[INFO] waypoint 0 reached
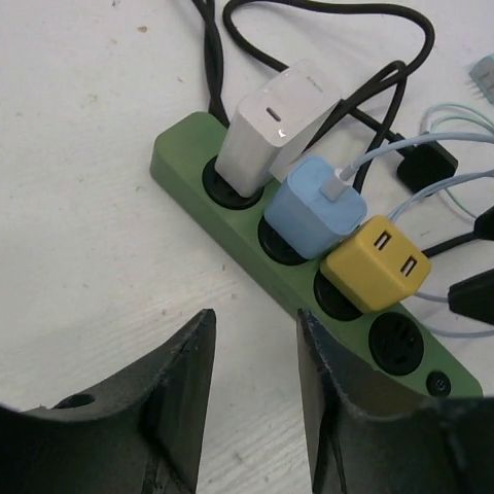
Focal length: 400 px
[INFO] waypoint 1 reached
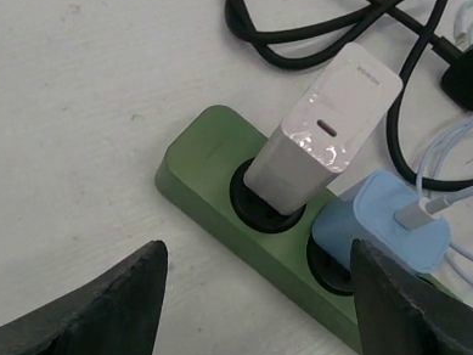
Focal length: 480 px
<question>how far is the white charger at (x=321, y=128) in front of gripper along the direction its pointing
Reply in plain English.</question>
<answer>About 0.042m.</answer>
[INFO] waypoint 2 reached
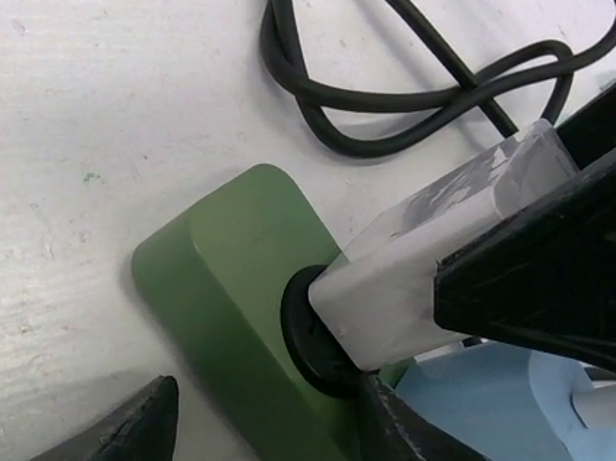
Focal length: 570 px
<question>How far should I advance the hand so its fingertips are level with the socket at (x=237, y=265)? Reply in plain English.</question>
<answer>That'd be 0.018m.</answer>
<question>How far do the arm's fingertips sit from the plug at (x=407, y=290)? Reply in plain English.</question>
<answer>About 0.047m.</answer>
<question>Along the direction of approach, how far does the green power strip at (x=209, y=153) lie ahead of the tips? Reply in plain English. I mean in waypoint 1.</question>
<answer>Roughly 0.068m ahead of the tips.</answer>
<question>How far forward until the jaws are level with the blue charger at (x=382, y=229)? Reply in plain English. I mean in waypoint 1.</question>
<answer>That'd be 0.023m.</answer>
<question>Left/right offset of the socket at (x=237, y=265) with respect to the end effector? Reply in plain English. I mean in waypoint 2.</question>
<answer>I'd say 0.007m left.</answer>
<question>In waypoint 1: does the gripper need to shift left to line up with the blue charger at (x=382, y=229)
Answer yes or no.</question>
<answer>No.</answer>
